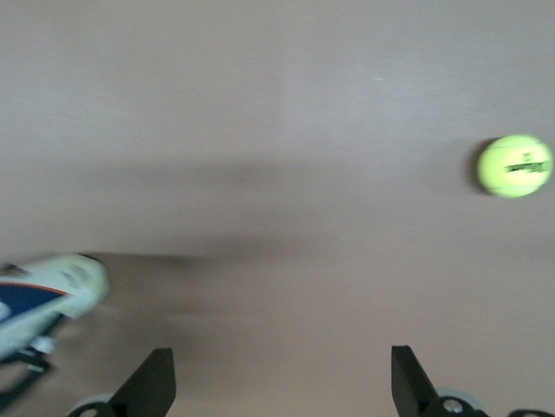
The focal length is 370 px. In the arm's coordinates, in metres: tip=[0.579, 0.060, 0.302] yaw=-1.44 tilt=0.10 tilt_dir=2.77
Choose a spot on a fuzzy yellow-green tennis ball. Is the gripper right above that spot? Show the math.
Fuzzy yellow-green tennis ball: at (516, 164)
Going straight down, the gripper lands at: (308, 217)
Error right in the picture: about 0.219 m
Error up in the picture: about 0.068 m
Picture right, in the arm's axes = (cos(yaw), sin(yaw)) = (cos(-1.44), sin(-1.44)) = (0.130, -0.991)
Picture up, in the arm's axes = (-sin(yaw), cos(yaw)) = (0.991, 0.130)
Move = error right * picture right + error up * picture up = 0.219 * (0.130, -0.991) + 0.068 * (0.991, 0.130) = (0.096, -0.208) m
Goal = tip + move = (0.579, 0.060) + (0.096, -0.208) = (0.675, -0.148) m
Length of the move = sqrt(0.096^2 + (-0.208)^2) = 0.229 m
Lined up (within 0.02 m)? 0.229 >= 0.02, so no
